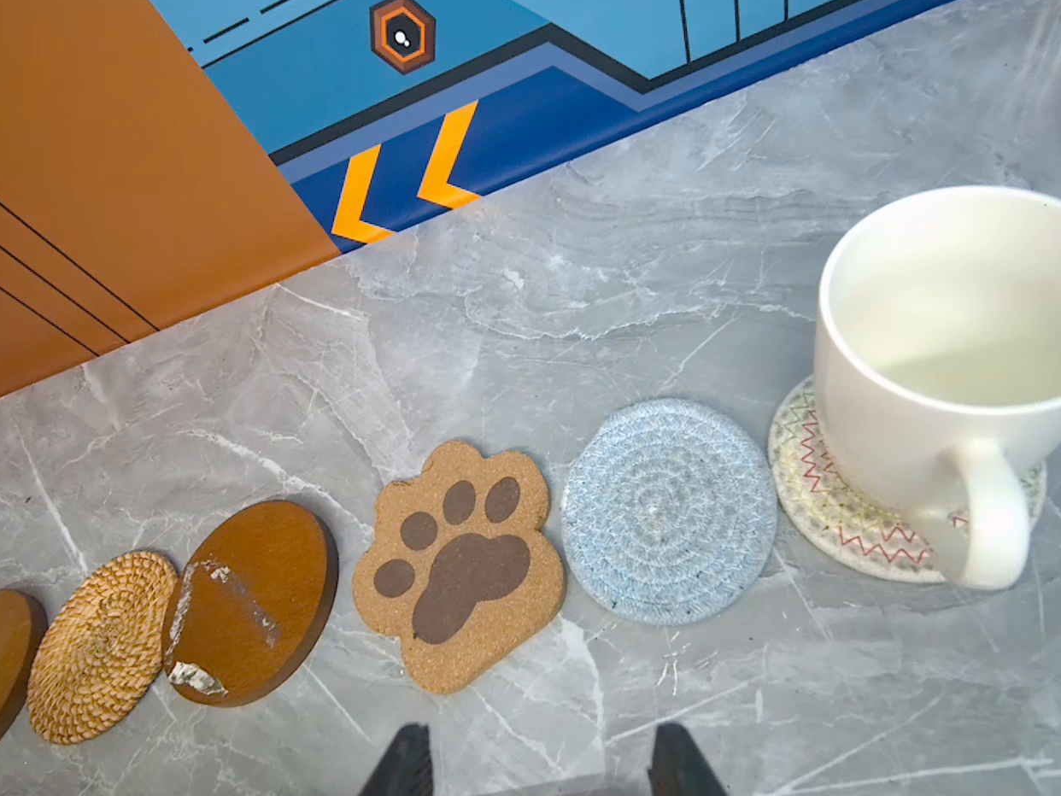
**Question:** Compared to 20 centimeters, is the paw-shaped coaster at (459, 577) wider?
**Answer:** nope

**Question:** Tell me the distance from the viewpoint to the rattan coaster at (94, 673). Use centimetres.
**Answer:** 34.2

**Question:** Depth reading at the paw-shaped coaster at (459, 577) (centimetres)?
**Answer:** 29.6

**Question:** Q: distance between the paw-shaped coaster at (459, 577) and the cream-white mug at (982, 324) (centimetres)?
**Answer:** 24.8

